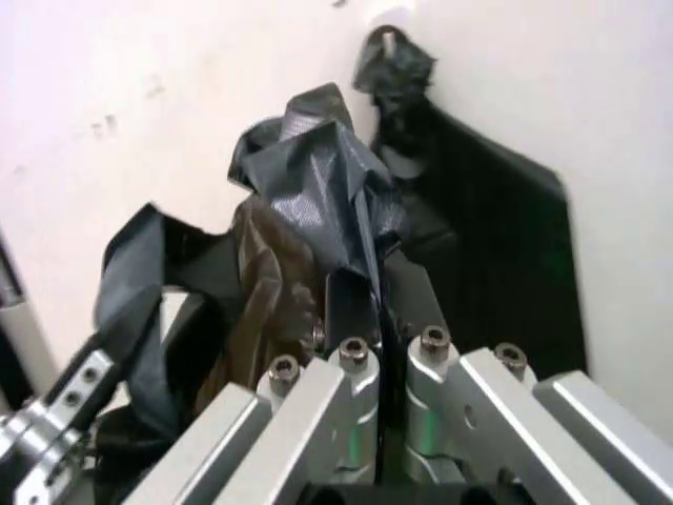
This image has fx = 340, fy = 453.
What's the camera's distance to the point at (19, 240) in m? 0.632
Which is nearer to us in this shot, the point at (116, 145) or the point at (451, 168)? point at (451, 168)
Can you tell how far the point at (582, 268) is from the camera in m? 0.393
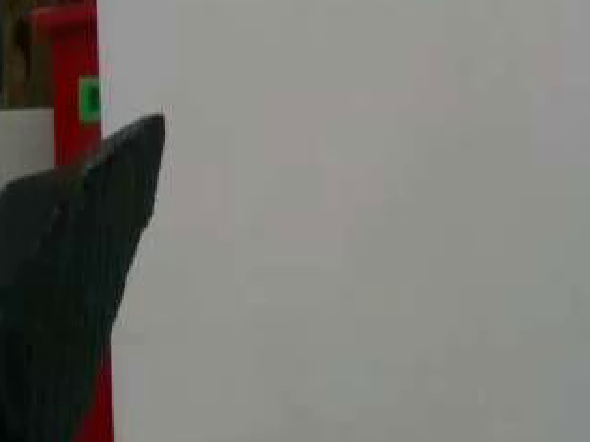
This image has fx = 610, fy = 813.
What's the camera's distance to the point at (411, 191) in m? 0.459
Can you tell how far the point at (259, 118) is from the camera in m? 0.486
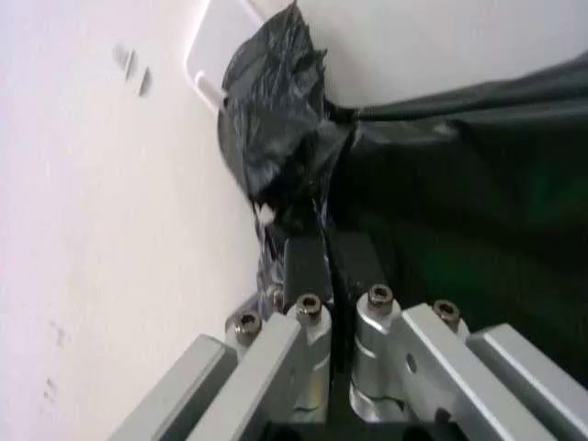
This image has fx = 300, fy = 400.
What's the camera's distance to the point at (85, 39) in m? 0.200
Can you tell how far the point at (360, 368) is from the camera in m? 0.092
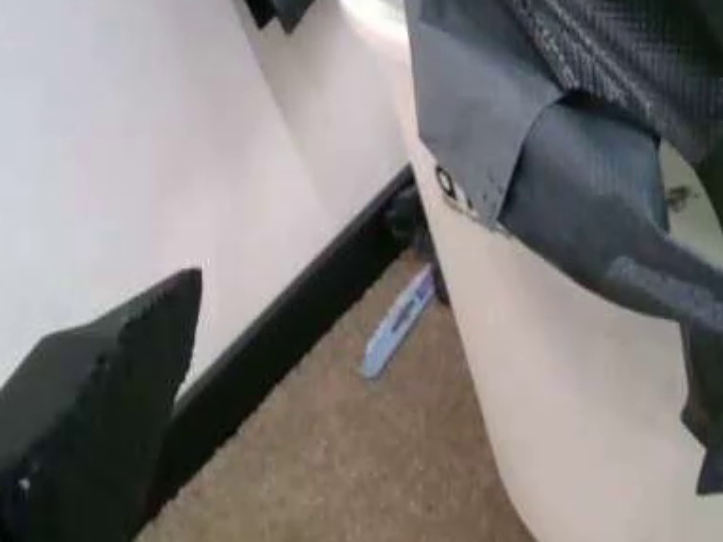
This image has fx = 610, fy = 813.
What's the camera's distance to the point at (223, 476) in m? 0.465
Can you tell how far the point at (227, 135) is from the camera in m? 0.434
